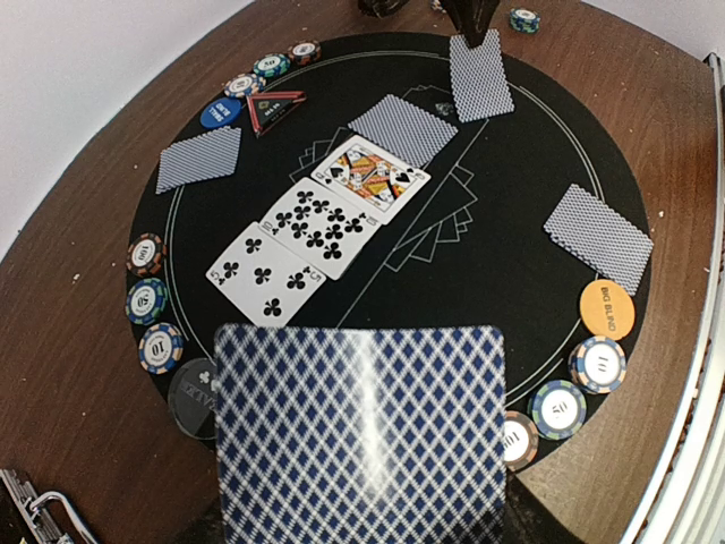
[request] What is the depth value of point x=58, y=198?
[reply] 14.3 inches
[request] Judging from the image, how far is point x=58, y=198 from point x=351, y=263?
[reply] 15.8 inches
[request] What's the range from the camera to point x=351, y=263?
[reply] 11.2 inches
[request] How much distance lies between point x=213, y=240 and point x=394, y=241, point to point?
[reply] 6.0 inches
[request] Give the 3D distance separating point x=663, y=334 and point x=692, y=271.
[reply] 3.0 inches
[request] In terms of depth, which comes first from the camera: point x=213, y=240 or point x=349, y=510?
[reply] Point x=349, y=510
